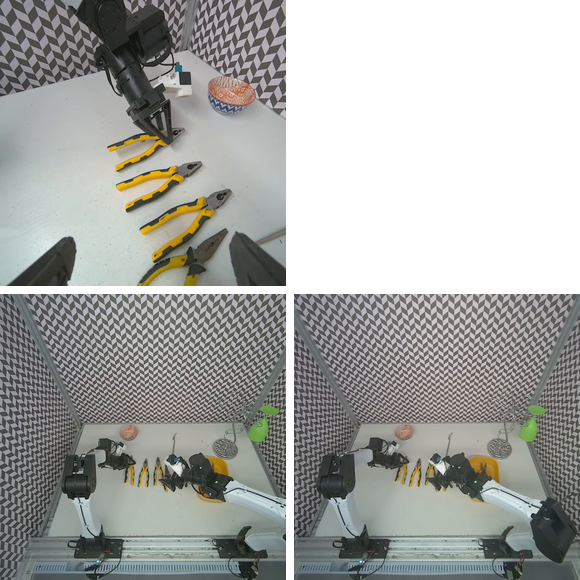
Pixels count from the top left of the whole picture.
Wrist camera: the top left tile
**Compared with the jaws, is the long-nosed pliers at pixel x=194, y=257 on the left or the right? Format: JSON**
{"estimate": "right"}

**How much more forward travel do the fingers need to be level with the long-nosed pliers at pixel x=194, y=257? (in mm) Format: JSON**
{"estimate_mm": 81}

